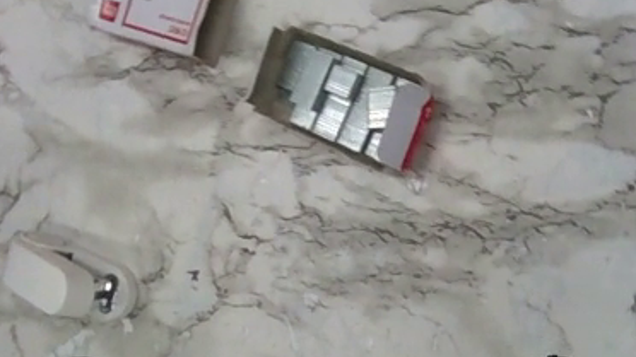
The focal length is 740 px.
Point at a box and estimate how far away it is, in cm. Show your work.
Position in the image: (329, 91)
Edges: (326, 140), (360, 53)
Size in pixels = √((360 − 326)² + (140 − 53)²) = 93 px
Real size ≈ 3.9 cm
Depth = focal length × real size / size in pixels = 740 × 3.9 / 93 = 31.0 cm
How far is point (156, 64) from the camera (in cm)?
35.9
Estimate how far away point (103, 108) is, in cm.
37.1
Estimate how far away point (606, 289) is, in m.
0.276
